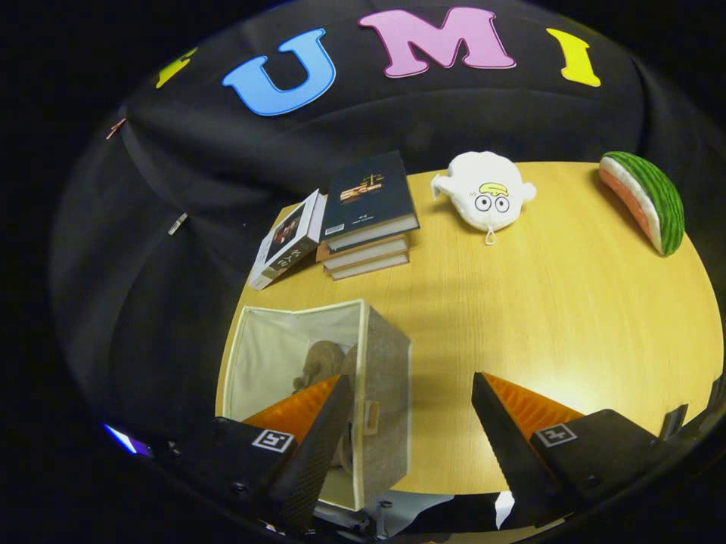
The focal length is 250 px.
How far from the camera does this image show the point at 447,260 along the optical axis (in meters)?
0.430

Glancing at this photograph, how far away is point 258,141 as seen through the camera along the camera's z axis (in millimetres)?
618

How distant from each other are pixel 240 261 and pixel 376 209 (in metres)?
0.779

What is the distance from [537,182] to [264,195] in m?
0.845

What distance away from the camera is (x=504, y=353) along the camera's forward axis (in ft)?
0.948

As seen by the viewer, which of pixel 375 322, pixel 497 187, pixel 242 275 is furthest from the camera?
pixel 242 275

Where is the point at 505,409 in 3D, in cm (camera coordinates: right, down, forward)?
(6.2, 7.4, 8.4)

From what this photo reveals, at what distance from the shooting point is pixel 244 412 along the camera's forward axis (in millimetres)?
247

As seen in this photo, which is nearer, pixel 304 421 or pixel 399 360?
pixel 304 421

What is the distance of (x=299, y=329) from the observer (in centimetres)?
34.1

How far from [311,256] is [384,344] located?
396 mm

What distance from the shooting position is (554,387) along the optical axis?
0.221 m

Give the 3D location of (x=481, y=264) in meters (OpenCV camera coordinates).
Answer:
(0.202, -0.016, 0.392)

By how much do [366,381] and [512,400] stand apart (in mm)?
132

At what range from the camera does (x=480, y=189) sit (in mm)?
371

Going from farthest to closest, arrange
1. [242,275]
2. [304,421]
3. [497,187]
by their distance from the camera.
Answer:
[242,275], [497,187], [304,421]

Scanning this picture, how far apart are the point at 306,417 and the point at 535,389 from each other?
30.7 cm

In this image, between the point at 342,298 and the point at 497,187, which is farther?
the point at 342,298

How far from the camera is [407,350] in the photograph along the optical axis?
0.350 m

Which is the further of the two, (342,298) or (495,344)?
(342,298)

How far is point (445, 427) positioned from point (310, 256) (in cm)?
50.2

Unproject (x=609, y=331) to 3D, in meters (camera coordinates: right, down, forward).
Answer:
(0.348, 0.098, 0.214)

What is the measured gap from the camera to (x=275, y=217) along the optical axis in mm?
898
